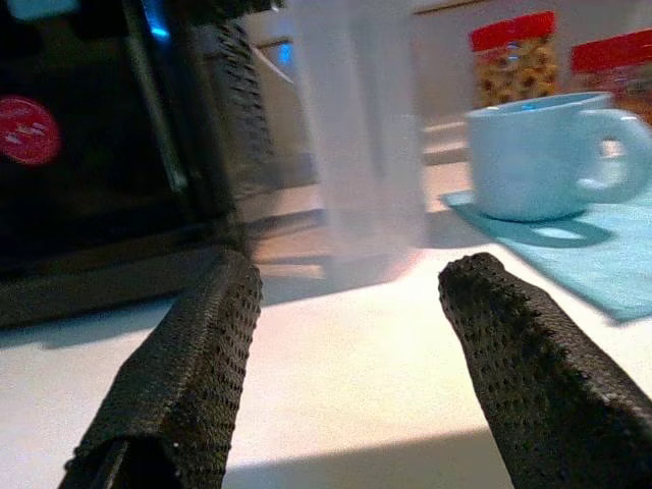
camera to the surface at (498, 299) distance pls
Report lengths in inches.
Approx. 3.1 in
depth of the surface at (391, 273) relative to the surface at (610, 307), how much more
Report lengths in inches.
Approx. 3.2 in
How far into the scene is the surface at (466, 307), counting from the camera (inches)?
Approx. 3.7 in
